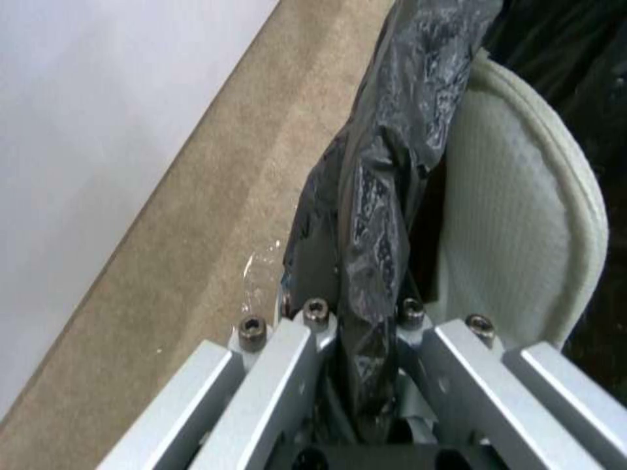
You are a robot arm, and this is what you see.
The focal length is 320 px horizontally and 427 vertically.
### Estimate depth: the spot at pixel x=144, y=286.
roughly 47.7 cm

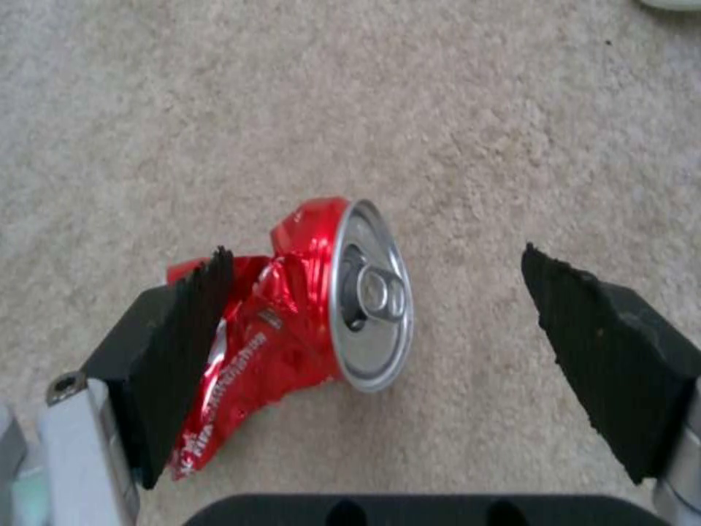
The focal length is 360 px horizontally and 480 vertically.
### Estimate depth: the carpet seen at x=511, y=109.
roughly 20.3 cm

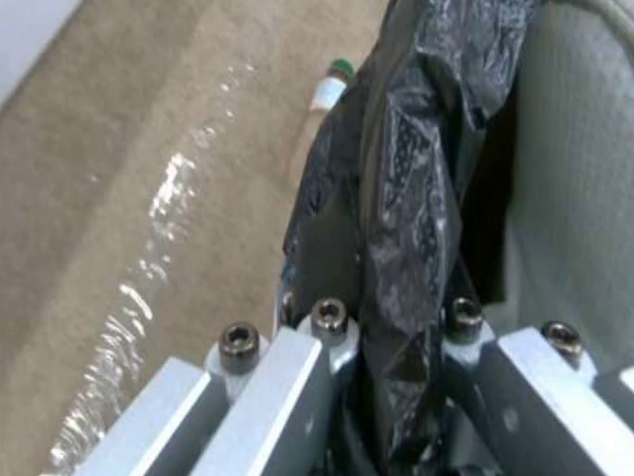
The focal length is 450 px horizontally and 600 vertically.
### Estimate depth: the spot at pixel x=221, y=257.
roughly 54.6 cm

